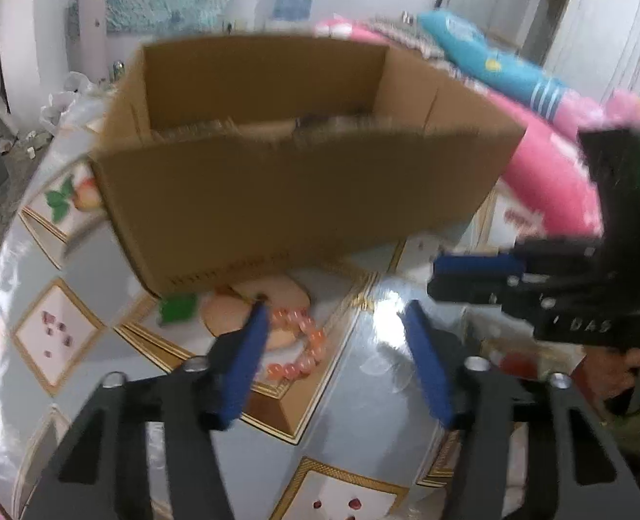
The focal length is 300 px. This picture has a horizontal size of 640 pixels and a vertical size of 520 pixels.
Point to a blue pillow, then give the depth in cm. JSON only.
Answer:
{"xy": [489, 57], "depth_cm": 58.2}

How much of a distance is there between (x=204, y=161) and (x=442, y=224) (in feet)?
0.704

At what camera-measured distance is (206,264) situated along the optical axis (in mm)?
163

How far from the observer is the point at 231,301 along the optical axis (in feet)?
0.602

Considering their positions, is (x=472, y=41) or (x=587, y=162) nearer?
(x=587, y=162)

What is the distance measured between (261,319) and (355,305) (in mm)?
95

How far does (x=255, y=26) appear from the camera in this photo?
5.316 ft

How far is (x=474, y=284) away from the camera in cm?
14.6

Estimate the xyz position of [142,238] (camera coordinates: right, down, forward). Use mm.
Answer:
(-86, -9, 126)

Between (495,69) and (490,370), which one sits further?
(495,69)

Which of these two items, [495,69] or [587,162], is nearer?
[587,162]

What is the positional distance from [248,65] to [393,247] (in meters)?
0.240

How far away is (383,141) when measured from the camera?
0.463ft

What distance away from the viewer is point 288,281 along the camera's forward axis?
200 millimetres

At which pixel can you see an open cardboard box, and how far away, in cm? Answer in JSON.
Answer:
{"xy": [286, 197], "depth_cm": 14.7}

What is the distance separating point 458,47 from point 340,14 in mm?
1636

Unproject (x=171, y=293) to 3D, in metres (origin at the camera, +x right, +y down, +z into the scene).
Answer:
(-0.093, 0.022, 0.171)

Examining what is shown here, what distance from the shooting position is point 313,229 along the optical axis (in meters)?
0.179

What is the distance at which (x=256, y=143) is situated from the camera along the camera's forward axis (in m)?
0.114
